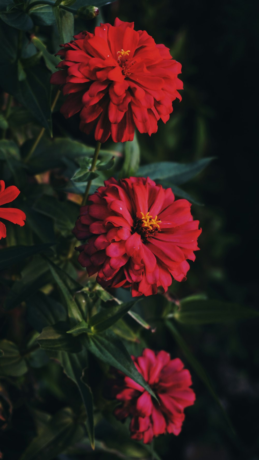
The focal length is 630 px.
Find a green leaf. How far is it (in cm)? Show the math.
Location: (196, 367)
Endpoints: (167, 320), (234, 433)
Size in the image = √((234 - 167)² + (433 - 320)²) = 131 px
Physical size ≈ 9.1 cm
Depth = focal length × physical size / size in the image = 630 × 9.1 / 131 = 43.8 cm
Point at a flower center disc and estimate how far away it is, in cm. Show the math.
Location: (147, 226)
Endpoints: (139, 234), (157, 216)
Size in the image = √((157 - 139)² + (234 - 216)²) = 25 px
Physical size ≈ 1.4 cm
Depth = focal length × physical size / size in the image = 630 × 1.4 / 25 = 35.3 cm
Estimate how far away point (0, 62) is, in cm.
40.2
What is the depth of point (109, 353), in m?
0.366
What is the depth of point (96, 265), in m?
0.334
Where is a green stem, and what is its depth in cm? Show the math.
Location: (40, 132)
Endpoints: (26, 162), (59, 89)
Size in the image = √((59 - 26)² + (162 - 89)²) = 80 px
Physical size ≈ 5.5 cm
Depth = focal length × physical size / size in the image = 630 × 5.5 / 80 = 43.3 cm
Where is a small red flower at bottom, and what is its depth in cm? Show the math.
Location: (165, 393)
Endpoints: (140, 439), (167, 352)
Size in the image = √((167 - 140)² + (439 - 352)²) = 91 px
Physical size ≈ 5.7 cm
Depth = focal length × physical size / size in the image = 630 × 5.7 / 91 = 39.5 cm
